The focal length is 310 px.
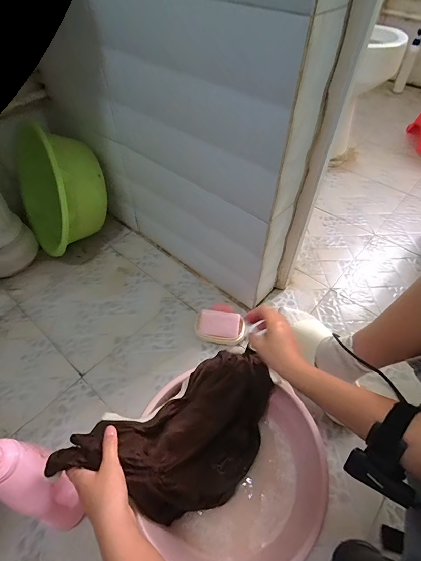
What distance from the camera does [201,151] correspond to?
60.8 centimetres

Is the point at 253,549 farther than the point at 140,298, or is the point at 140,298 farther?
the point at 140,298

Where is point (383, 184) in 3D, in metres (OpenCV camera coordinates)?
(0.734, -0.406, 1.309)

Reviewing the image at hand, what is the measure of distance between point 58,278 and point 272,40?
0.795 m

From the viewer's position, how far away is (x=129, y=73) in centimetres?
61.3

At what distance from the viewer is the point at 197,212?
2.433ft

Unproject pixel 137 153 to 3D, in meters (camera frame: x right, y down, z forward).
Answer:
(-0.182, -0.315, 0.764)

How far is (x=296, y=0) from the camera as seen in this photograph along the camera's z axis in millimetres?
340

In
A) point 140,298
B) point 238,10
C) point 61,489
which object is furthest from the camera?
point 140,298

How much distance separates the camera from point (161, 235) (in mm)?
923

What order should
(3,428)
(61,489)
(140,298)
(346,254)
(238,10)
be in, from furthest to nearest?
1. (346,254)
2. (140,298)
3. (3,428)
4. (61,489)
5. (238,10)

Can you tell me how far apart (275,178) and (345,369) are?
1.262 feet

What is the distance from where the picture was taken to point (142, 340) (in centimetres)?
76.6

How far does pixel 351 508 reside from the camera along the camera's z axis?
544mm

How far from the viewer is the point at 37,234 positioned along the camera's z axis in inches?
38.69

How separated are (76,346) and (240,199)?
521 millimetres

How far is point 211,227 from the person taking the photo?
2.433 ft

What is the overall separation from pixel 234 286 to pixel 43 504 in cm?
58.2

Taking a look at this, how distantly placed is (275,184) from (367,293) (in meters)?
0.521

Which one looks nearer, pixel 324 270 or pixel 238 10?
pixel 238 10

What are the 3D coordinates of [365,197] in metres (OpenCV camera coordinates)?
(0.618, -0.329, 1.229)

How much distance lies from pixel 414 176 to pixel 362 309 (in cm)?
89.3
